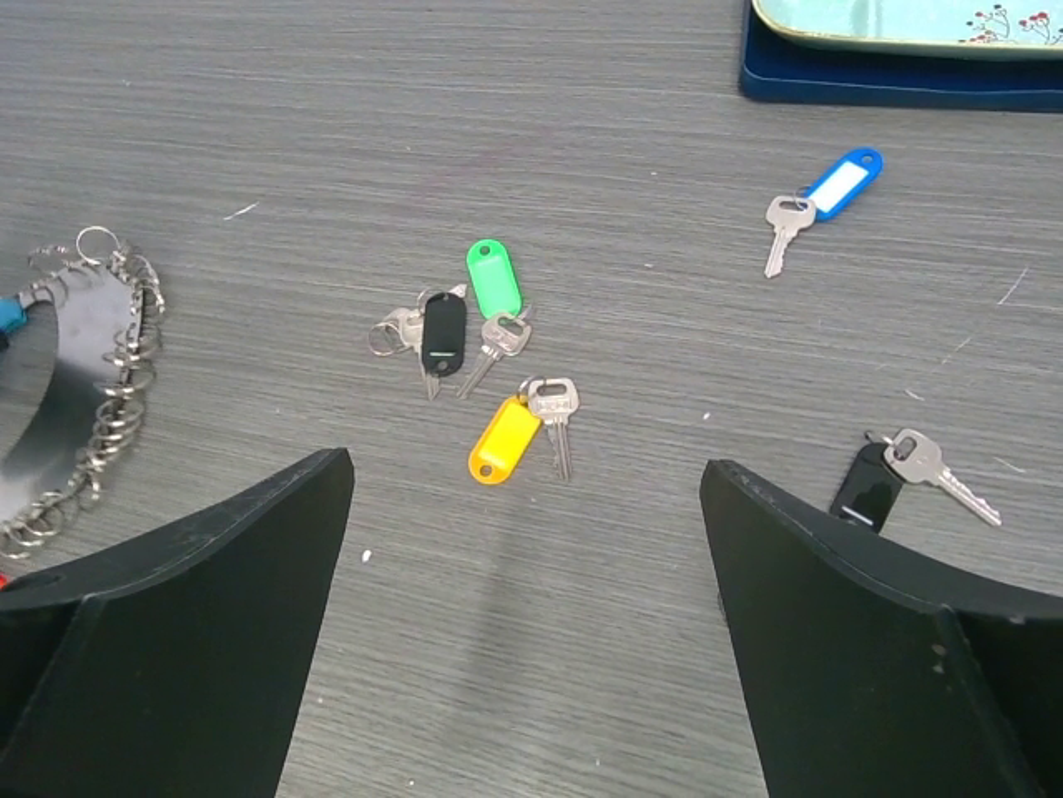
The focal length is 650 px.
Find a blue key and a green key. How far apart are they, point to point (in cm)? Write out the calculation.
Blue key: at (826, 187), depth ≈ 34.2 cm
Green key: at (494, 276), depth ≈ 34.4 cm
Gap across the image ≈ 18.2 cm
Depth gap = 34.4 − 34.2 = 0.2 cm
Distance = √(gap across the image² + depth gap²) = √(18.2² + 0.2²) = 18.2 cm
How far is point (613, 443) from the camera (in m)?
0.307
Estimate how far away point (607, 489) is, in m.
0.298
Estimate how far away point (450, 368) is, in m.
0.333
